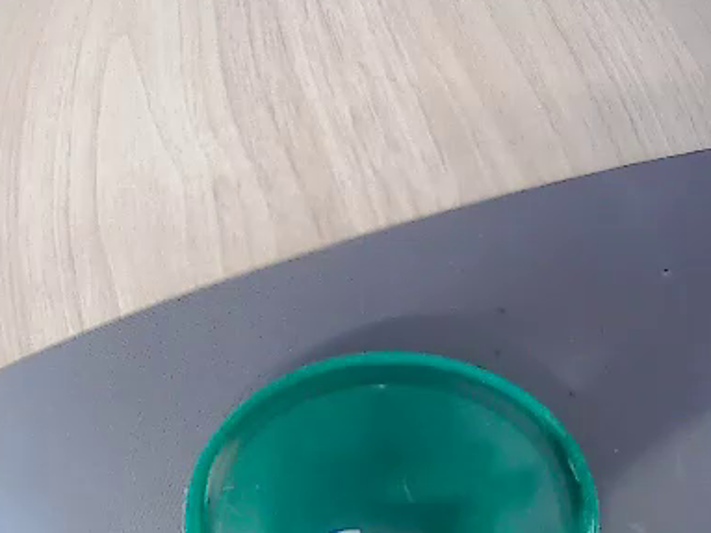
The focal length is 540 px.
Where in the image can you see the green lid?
390,442
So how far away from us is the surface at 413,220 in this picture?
0.101 m or so.
